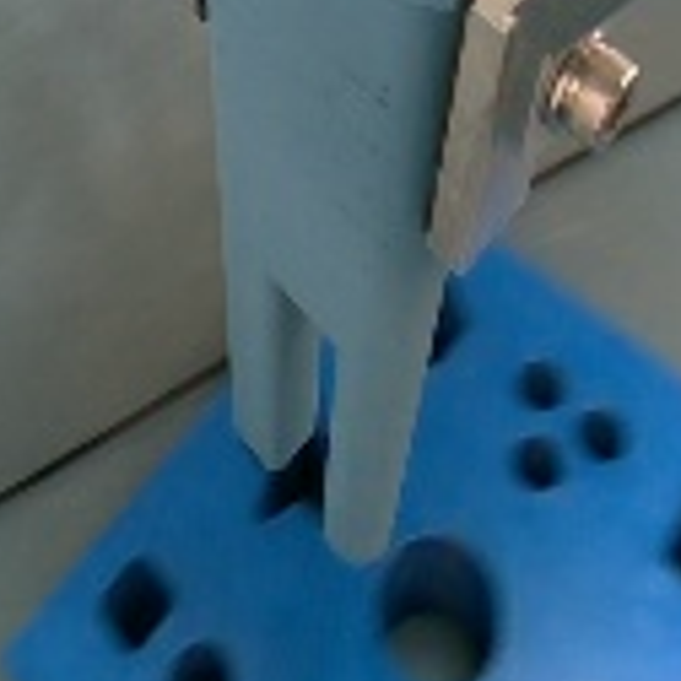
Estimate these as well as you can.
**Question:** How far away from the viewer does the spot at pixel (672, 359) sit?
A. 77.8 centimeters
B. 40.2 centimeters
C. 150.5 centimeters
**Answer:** B

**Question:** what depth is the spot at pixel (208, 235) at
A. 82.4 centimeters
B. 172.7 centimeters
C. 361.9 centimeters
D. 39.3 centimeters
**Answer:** D

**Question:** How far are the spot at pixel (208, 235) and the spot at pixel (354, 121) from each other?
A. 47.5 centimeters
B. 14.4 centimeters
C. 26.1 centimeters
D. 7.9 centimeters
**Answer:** C

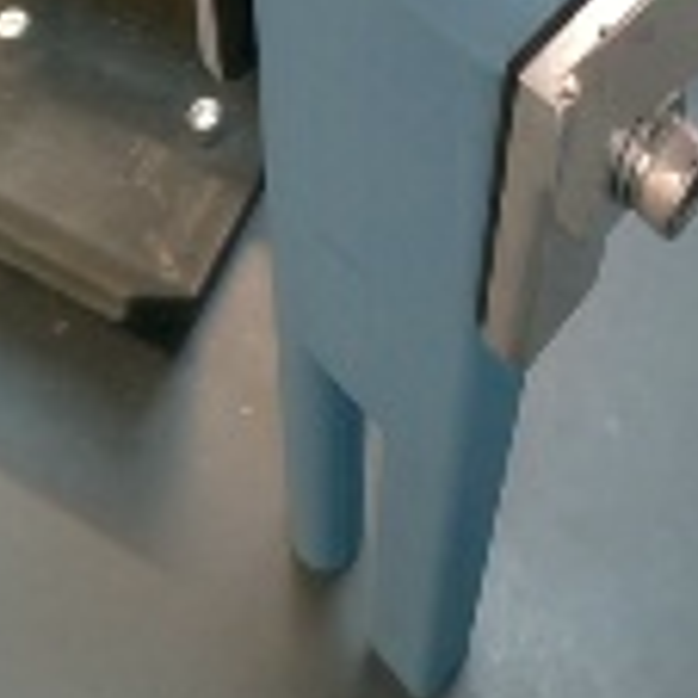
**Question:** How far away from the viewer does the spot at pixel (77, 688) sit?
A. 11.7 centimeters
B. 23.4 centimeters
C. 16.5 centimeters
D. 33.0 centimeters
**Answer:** B

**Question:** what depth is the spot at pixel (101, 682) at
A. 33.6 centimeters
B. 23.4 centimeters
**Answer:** B

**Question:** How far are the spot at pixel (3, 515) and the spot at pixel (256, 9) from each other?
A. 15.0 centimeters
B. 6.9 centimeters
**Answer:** A

